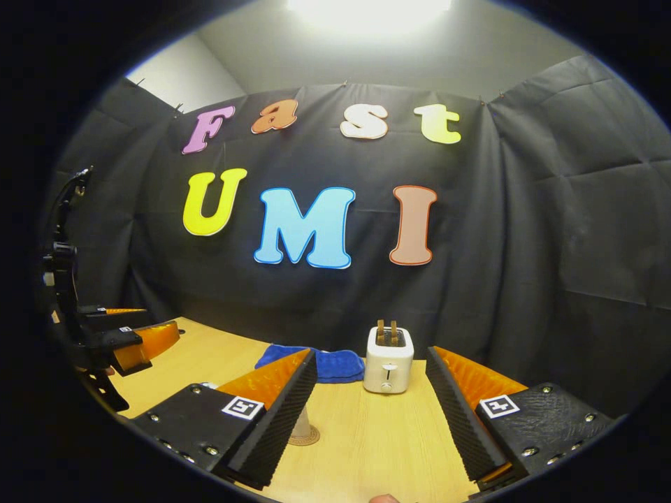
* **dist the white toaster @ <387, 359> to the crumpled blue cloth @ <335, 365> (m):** 0.210
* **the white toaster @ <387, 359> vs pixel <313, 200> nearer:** white toaster @ <387, 359>
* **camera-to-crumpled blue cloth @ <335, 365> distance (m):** 0.581
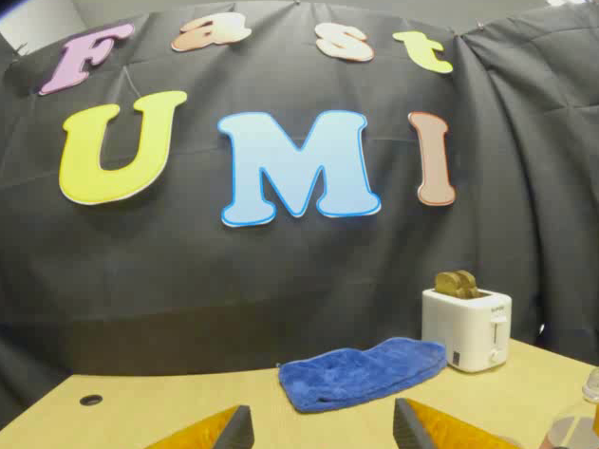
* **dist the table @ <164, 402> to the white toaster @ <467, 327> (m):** 0.638
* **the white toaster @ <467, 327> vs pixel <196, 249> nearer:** white toaster @ <467, 327>
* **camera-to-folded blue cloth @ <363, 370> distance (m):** 0.540
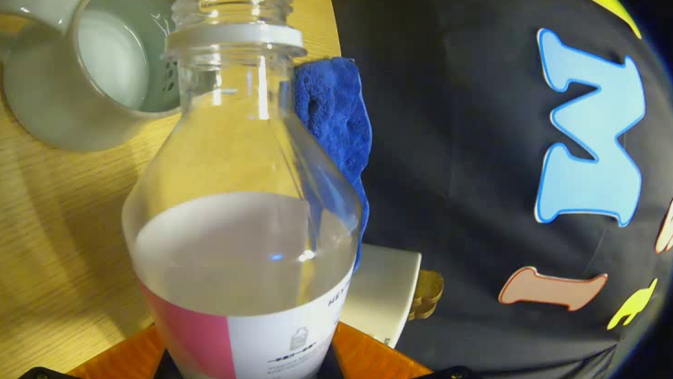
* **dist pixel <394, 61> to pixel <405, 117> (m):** 0.102
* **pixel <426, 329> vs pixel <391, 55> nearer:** pixel <391, 55>
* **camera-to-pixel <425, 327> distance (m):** 0.594
